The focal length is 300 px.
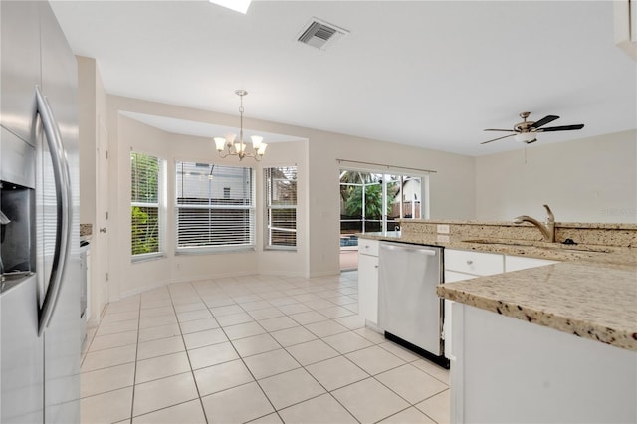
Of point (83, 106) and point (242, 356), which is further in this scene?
point (83, 106)

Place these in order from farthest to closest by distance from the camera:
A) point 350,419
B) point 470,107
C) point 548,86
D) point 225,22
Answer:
point 470,107
point 548,86
point 225,22
point 350,419

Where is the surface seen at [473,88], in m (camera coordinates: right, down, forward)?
(1.85, -1.48, 3.56)

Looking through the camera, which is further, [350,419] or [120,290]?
[120,290]

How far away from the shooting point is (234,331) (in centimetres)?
273

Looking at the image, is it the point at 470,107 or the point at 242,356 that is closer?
the point at 242,356

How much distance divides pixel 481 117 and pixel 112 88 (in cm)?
509

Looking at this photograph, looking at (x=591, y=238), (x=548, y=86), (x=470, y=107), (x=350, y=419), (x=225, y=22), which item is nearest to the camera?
(x=350, y=419)

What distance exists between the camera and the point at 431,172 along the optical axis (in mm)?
6863

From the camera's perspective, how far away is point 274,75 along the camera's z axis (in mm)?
3186

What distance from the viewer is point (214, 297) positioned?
3840 millimetres

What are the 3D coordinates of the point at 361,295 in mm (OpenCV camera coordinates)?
(423, 812, 2904)

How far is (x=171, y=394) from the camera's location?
1.79 meters

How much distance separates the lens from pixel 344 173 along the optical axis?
7.10 meters

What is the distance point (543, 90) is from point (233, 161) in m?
4.50

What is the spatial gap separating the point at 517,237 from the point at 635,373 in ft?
7.02

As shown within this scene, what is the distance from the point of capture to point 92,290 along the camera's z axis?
112 inches

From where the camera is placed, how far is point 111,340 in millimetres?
2541

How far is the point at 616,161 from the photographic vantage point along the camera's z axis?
17.9ft

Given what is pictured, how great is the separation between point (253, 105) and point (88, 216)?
7.60 feet

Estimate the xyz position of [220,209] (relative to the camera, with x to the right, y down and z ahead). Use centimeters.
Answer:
(-167, -4, 506)

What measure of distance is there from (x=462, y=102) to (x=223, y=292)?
4150 millimetres

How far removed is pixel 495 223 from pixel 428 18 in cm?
173
